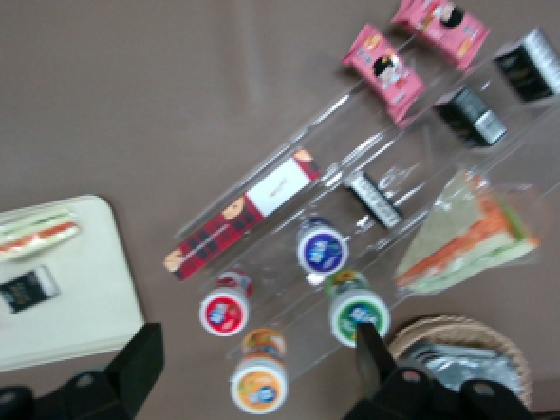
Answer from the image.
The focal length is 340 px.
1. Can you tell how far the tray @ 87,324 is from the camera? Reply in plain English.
Its depth is about 57.3cm.
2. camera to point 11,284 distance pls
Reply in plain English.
Depth: 53.6cm.
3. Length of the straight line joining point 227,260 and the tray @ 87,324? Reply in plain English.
It's about 27.0cm.
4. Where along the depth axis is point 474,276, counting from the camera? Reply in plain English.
Looks like 55.5cm.
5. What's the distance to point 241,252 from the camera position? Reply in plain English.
Maybe 54.5cm.
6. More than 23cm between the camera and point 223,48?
yes
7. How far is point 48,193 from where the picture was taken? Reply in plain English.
It's about 54.4cm away.
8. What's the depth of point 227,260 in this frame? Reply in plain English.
Around 54.8cm.
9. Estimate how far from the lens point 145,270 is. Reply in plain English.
About 56.1cm from the camera.
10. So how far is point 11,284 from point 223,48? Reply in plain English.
About 50.3cm apart.
